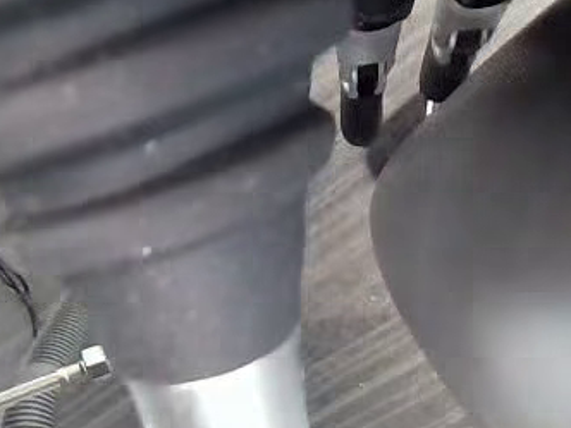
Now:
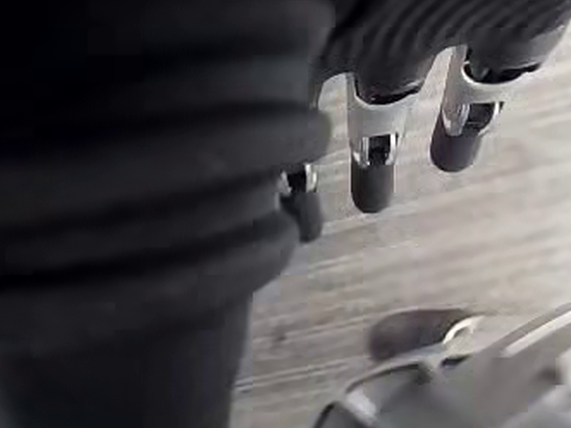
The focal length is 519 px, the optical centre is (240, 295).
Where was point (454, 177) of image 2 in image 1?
hidden
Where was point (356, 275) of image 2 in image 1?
hidden
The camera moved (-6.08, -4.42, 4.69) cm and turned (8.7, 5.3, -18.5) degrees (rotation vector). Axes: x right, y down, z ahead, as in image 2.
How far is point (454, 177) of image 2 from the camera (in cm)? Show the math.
Match in image 1: hidden, so can't triangulate
Depth by eye ~ 56.9 cm
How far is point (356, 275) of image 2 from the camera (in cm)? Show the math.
Match in image 1: hidden, so can't triangulate
Depth by eye ~ 58.7 cm
